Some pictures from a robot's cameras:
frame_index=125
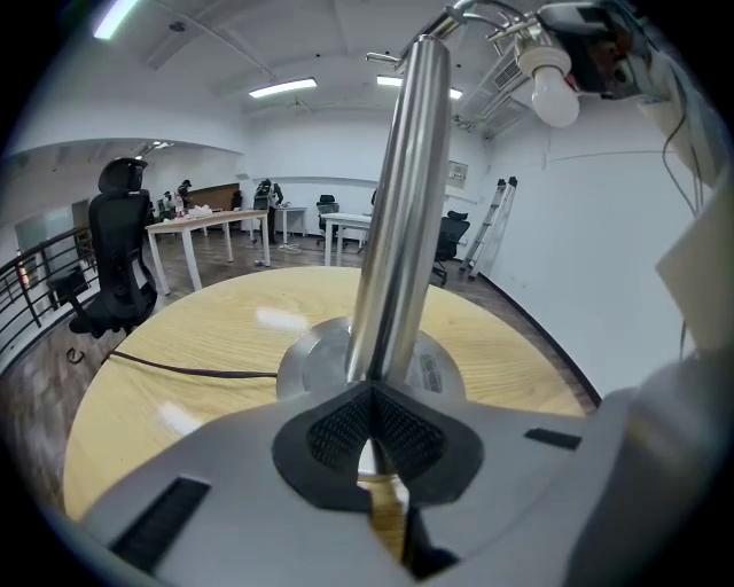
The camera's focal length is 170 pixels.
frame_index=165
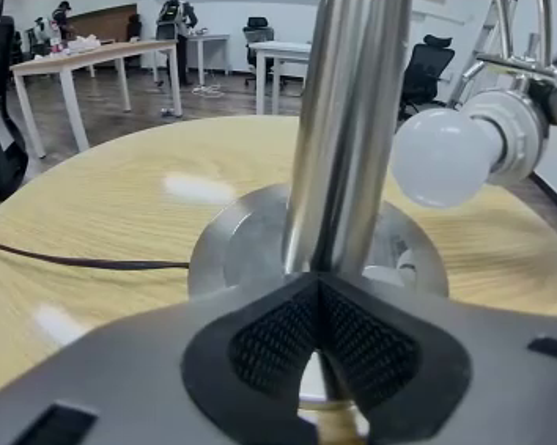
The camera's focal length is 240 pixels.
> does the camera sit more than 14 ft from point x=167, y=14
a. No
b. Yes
a
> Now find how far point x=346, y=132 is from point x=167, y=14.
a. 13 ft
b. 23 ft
a
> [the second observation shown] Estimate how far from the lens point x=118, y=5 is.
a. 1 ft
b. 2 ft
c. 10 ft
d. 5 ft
c
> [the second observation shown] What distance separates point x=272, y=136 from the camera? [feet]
1 ft
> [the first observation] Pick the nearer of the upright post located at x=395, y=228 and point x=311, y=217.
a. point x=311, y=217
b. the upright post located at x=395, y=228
b
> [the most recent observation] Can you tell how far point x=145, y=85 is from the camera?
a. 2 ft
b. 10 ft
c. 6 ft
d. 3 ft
b
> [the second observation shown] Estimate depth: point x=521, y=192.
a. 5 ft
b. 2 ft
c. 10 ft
a
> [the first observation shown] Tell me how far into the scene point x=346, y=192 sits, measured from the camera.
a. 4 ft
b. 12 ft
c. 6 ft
b
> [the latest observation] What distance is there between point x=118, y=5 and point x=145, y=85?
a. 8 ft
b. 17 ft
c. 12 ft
a
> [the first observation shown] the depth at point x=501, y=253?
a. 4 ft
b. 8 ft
b
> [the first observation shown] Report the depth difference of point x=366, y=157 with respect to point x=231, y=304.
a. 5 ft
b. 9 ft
b
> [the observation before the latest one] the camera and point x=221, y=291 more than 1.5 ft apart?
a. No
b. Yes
a
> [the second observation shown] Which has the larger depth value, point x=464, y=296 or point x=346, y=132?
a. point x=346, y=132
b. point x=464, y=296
b
